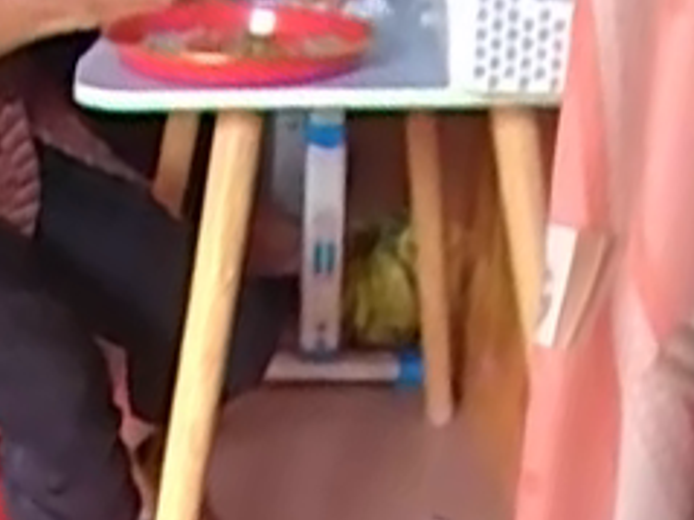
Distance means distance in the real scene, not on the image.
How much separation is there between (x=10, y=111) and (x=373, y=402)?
890mm

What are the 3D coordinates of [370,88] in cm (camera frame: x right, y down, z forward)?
(1.7, -13.1, 129.1)

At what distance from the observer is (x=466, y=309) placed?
245.2 cm

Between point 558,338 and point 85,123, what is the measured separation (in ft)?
1.79

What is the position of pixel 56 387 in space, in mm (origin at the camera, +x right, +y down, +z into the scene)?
(-256, 113, 1466)

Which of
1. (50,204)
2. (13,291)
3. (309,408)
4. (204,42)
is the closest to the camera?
(204,42)

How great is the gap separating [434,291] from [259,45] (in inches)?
45.17

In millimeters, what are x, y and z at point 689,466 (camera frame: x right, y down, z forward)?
(254, 154, 1269)

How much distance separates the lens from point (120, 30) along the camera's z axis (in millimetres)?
1348

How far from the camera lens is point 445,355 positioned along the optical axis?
101.50 inches

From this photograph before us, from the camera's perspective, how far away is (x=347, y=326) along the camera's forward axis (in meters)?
2.58

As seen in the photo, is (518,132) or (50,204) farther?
(50,204)

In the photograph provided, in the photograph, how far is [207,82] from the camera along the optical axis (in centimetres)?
126.9

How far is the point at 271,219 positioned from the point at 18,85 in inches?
42.38

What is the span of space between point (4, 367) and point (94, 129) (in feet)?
0.89

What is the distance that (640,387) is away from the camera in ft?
4.00

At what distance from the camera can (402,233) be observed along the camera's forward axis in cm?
235.4

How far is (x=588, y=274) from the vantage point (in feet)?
4.09

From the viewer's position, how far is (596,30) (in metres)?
1.28

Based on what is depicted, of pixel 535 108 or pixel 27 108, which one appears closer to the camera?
pixel 535 108

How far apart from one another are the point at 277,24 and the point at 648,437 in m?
0.46

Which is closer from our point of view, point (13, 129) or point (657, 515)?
point (657, 515)

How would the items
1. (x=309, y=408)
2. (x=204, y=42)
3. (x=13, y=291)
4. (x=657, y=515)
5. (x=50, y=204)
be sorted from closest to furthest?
1. (x=657, y=515)
2. (x=204, y=42)
3. (x=13, y=291)
4. (x=50, y=204)
5. (x=309, y=408)
